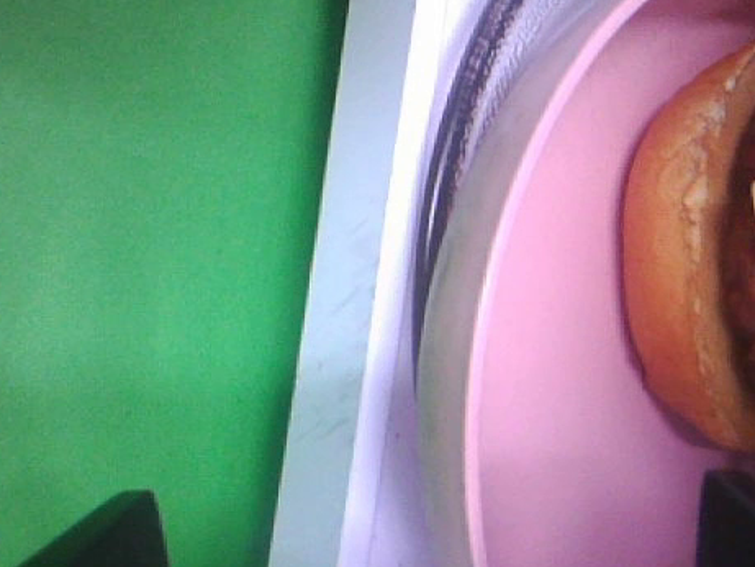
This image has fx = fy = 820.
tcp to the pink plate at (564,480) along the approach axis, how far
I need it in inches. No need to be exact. Roughly 3 inches.
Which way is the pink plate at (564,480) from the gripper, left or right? Easy: right.
